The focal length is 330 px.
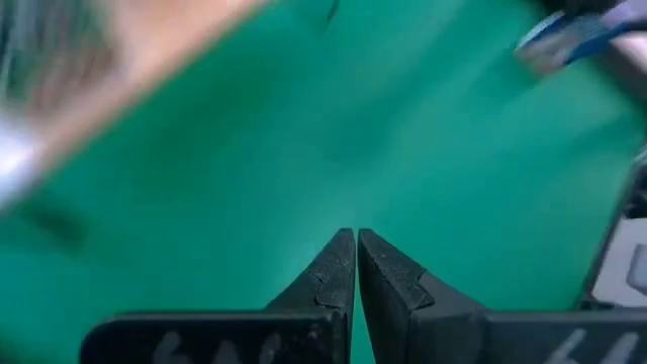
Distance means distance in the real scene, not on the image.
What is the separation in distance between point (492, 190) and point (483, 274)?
0.400 feet

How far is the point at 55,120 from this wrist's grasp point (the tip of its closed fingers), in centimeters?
21.9

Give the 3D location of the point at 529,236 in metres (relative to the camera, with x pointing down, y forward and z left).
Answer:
(0.074, 0.472, -0.295)

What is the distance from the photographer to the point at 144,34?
0.784 feet

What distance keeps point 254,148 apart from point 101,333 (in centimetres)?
36.7

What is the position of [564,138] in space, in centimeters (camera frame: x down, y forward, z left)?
(-7.9, 54.0, -39.7)

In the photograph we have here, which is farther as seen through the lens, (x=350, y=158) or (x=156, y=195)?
(x=350, y=158)

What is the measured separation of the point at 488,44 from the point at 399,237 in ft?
1.22

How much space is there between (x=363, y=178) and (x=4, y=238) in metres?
0.38

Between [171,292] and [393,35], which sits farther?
[393,35]

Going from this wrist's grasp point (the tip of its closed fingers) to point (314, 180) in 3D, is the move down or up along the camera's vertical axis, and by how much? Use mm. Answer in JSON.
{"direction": "up", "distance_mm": 25}

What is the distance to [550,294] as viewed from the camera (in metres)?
0.46

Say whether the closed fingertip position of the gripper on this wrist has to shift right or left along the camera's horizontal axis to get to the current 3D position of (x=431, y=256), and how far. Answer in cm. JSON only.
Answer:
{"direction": "right", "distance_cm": 12.5}

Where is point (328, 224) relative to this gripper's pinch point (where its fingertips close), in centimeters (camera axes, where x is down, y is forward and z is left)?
(2.8, 28.5, 0.8)

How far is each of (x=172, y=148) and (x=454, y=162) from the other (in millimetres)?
370

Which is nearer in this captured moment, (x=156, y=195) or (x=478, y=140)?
(x=156, y=195)

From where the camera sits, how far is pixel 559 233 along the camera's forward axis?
0.49 meters

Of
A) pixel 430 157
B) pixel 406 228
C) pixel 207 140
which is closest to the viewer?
pixel 207 140

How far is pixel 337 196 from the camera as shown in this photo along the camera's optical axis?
1.333ft

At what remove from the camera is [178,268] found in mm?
341

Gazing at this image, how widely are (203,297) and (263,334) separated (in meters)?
0.34

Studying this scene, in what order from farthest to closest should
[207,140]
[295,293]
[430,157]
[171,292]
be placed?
[430,157] → [207,140] → [171,292] → [295,293]

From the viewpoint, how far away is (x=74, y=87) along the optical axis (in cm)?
21.6

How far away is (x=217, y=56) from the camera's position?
408 millimetres

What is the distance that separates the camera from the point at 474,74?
0.52m

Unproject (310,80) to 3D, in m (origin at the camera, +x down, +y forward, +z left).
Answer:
(-0.139, 0.434, 0.021)

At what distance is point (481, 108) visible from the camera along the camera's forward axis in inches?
19.85
